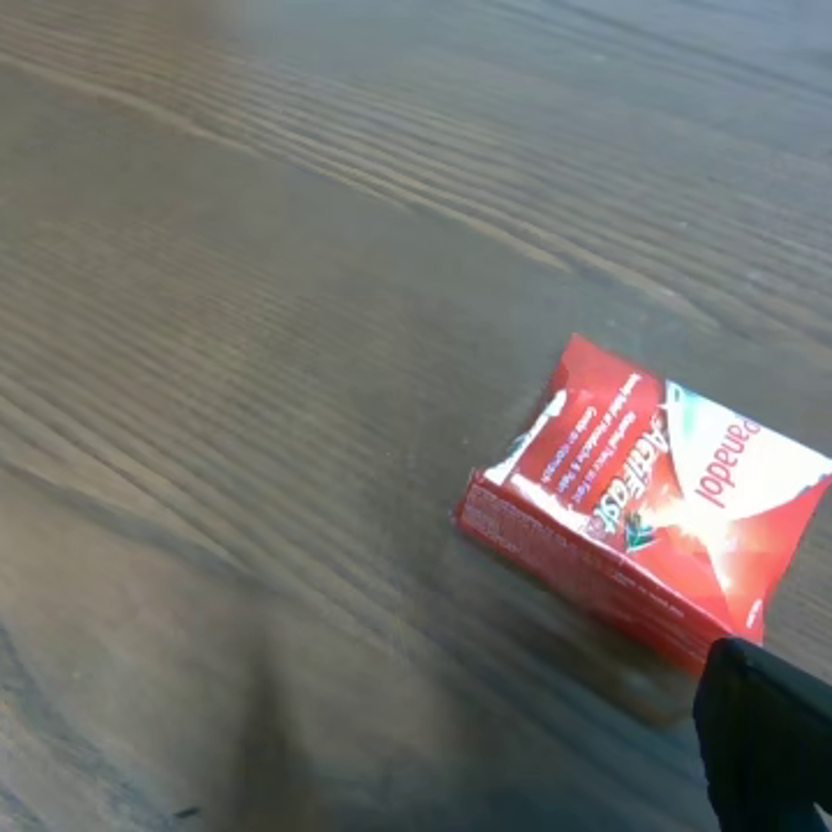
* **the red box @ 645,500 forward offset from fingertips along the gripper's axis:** 0.101 m
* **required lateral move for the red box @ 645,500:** right
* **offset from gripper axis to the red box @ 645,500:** right by 0.088 m, down by 0.037 m
